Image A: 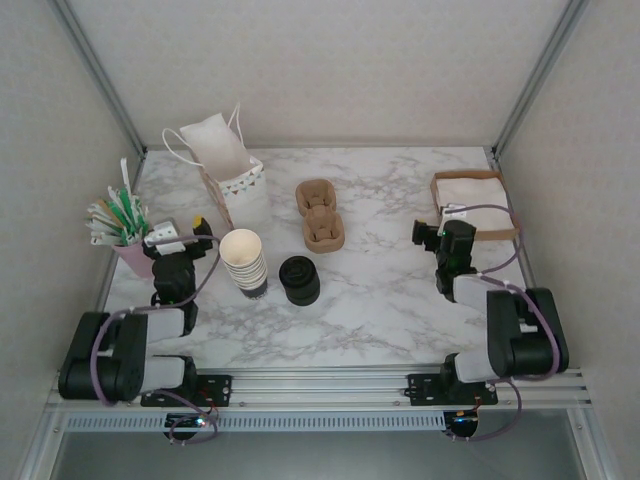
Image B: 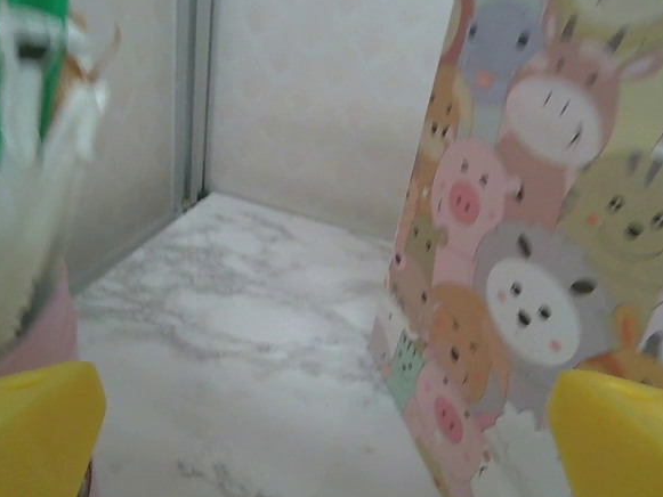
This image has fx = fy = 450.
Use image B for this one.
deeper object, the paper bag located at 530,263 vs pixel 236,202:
Pixel 236,202
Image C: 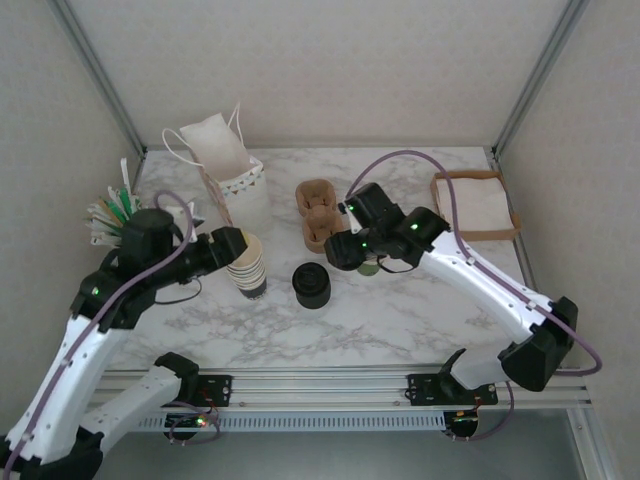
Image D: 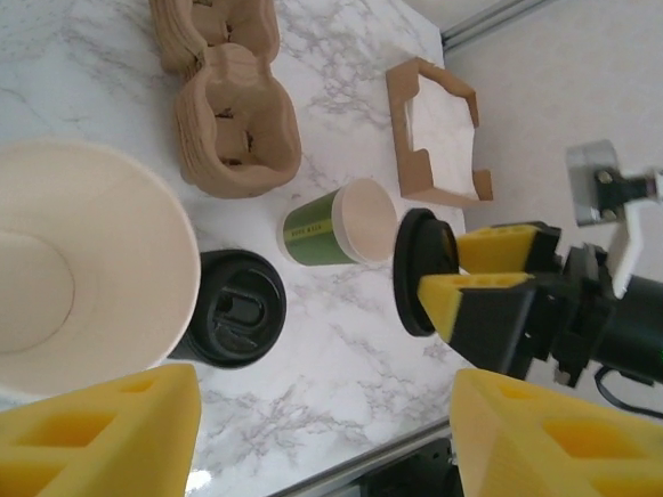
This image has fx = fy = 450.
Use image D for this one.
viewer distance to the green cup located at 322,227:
43 cm
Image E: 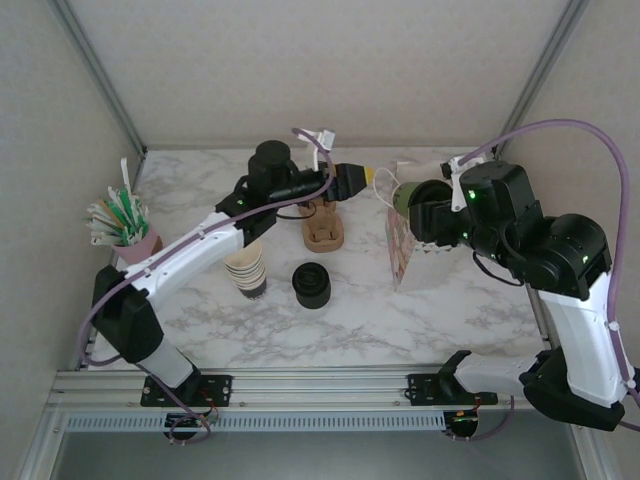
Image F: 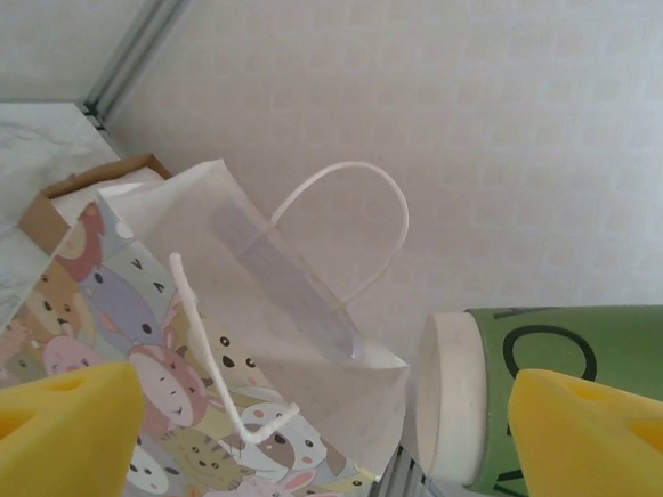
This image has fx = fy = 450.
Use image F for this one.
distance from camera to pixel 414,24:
55 cm
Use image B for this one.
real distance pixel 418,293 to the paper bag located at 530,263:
10 cm
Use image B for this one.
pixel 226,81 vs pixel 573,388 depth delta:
43 cm
